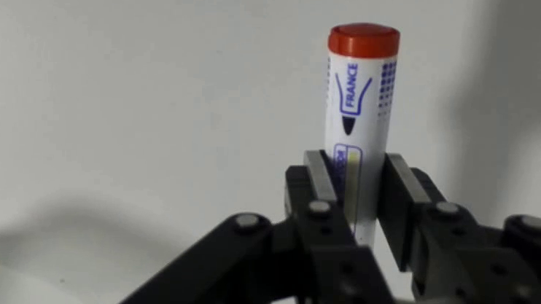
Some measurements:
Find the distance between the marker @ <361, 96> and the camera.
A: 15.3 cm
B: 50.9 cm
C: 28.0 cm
A
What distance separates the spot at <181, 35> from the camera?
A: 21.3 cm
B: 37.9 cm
A
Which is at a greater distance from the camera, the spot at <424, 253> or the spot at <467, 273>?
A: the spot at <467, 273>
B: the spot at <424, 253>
B
